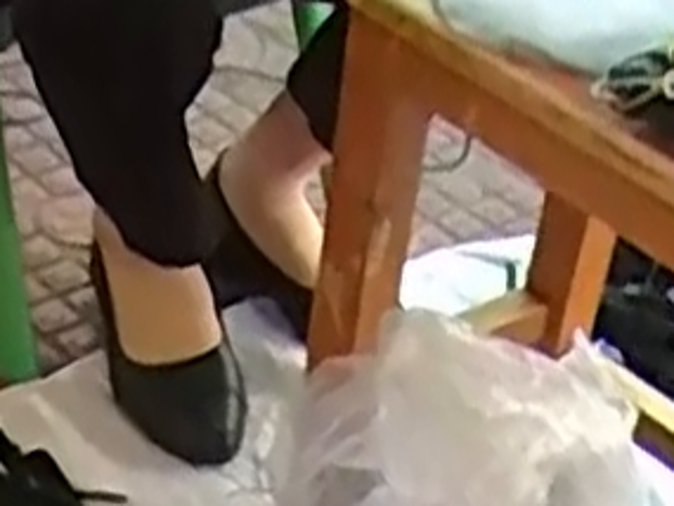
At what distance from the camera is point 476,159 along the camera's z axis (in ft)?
4.27

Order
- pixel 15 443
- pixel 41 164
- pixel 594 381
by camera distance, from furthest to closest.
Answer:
1. pixel 41 164
2. pixel 15 443
3. pixel 594 381

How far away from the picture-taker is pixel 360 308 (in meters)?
0.87

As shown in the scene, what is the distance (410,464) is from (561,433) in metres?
0.08

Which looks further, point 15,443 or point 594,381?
point 15,443

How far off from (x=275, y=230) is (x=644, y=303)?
10.75 inches

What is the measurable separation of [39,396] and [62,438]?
4.3 centimetres

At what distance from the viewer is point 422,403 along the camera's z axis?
782mm

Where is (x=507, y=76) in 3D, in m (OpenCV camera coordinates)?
(0.075, -0.078, 0.702)

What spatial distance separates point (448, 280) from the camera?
1259 mm

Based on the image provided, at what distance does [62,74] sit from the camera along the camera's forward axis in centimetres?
88.3

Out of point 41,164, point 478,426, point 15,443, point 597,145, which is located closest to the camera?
point 597,145

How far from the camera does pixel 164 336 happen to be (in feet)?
3.41

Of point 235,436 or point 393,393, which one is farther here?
point 235,436

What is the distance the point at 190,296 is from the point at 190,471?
0.11 meters

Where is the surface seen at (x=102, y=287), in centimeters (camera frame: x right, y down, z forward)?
(-16.3, 2.4, 109.0)

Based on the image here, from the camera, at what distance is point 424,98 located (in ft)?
2.59

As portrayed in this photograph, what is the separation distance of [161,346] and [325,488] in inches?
9.88

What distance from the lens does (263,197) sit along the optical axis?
1156 millimetres

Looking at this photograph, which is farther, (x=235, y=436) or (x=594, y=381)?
(x=235, y=436)

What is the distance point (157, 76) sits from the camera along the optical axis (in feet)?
2.95

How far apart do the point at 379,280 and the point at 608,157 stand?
22.0cm

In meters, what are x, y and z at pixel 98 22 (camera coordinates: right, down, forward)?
(-0.131, -0.127, 0.861)
